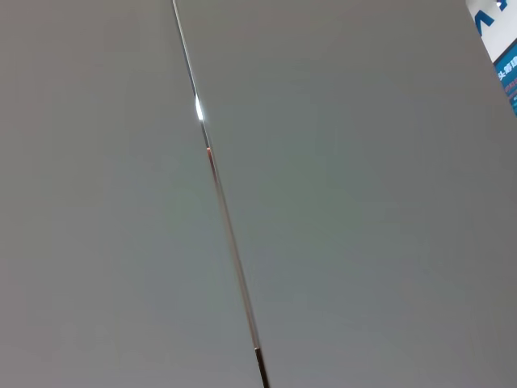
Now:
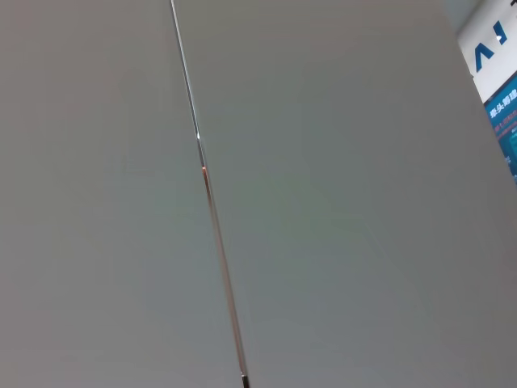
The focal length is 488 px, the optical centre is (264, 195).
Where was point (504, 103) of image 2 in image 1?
[506, 71]
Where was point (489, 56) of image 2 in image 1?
[489, 24]
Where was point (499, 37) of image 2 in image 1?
[499, 3]
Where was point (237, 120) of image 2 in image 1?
[241, 102]
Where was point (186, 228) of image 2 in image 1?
[196, 216]
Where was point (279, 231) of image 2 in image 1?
[291, 214]
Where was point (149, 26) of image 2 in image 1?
[143, 10]
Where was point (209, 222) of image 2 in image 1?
[220, 209]
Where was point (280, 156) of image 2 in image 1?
[288, 136]
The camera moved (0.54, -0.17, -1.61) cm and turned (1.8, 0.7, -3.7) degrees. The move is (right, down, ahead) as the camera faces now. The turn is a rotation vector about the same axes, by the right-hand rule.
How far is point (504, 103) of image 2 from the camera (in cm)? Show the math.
Match in image 1: (506, 71)
Lens distortion: small
Corrected for the turn = (506, 71) rotated by (-1.8, -0.7, 3.7) degrees = (504, 103)
Disparity in x = 504 - 504 = 0 px, too small to triangulate
Depth ≈ 688.6 cm
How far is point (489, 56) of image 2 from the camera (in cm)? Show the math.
Match in image 1: (489, 24)
Lens distortion: small
Corrected for the turn = (489, 24) rotated by (-1.8, -0.7, 3.7) degrees = (490, 56)
Disparity in x = 490 - 489 = 1 px, too small to triangulate
Depth ≈ 704.3 cm
